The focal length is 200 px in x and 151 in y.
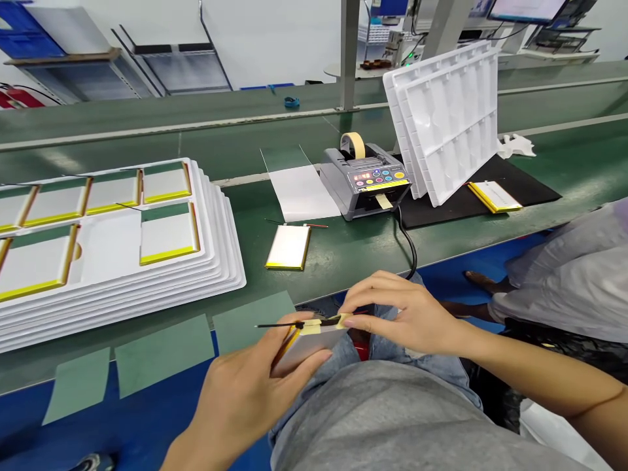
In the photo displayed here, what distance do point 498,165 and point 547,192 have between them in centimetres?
15.3

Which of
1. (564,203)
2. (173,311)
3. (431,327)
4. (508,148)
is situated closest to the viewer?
(431,327)

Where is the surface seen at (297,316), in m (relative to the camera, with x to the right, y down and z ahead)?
(-0.014, 0.096, 0.186)

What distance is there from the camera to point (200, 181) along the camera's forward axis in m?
0.395

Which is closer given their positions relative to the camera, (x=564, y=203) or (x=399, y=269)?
(x=399, y=269)

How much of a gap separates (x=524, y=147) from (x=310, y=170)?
0.687 m

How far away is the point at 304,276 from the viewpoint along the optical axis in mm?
372

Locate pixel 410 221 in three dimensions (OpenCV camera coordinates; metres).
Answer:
(0.209, -0.039, 0.420)

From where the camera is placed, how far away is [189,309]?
14.25 inches

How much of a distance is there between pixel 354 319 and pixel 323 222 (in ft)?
0.950

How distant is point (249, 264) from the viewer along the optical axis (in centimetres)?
39.8

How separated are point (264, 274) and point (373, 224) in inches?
10.23

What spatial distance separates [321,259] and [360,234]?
0.112 m

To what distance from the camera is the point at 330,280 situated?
366 millimetres

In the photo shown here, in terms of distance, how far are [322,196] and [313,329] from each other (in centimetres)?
38.4

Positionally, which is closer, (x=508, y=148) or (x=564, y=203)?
(x=564, y=203)

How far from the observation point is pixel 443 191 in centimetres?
42.9

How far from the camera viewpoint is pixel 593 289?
30.1cm

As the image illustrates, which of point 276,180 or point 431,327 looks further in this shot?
point 276,180

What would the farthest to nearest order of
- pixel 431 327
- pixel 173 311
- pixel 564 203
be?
pixel 564 203 → pixel 173 311 → pixel 431 327

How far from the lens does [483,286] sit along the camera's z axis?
1004 millimetres

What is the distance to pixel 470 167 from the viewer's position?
0.483 meters

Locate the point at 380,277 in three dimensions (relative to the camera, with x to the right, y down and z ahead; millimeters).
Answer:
(72, 61, 214)
